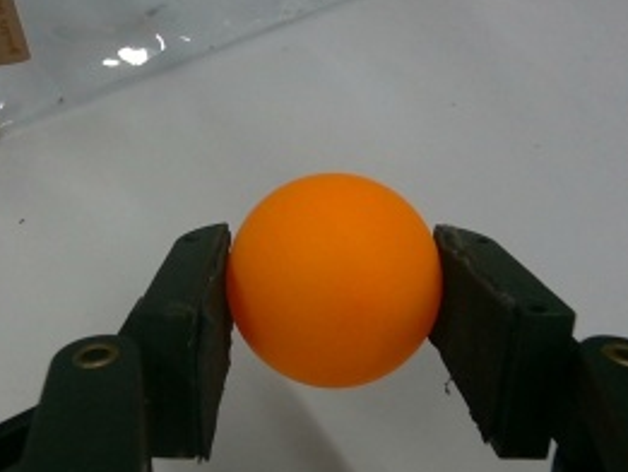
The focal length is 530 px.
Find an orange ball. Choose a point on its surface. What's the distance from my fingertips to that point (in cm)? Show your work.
Where the fingertips would meet: at (329, 265), depth ≈ 11.2 cm
Orange ball: at (333, 285), depth ≈ 7.0 cm
Forward = object depth - fingertip depth = 7.0 - 11.2 = -4.2 cm
Right of the fingertips ≈ -0.3 cm
Down from the fingertips ≈ 0.0 cm
Total distance = sqrt(forward^2 + right^2 + down^2) = sqrt((-4.2)^2 + (-0.3)^2 + 0.0^2) = 4.2 cm
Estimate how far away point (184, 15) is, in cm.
22.8
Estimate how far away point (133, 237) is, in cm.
16.9
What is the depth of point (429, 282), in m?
0.078
